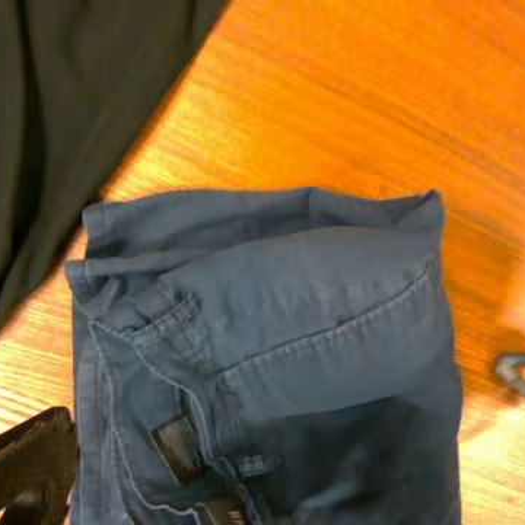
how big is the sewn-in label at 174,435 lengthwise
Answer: 39 millimetres.
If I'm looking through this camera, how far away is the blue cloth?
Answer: 299 millimetres.
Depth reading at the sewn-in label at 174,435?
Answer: 292 millimetres.
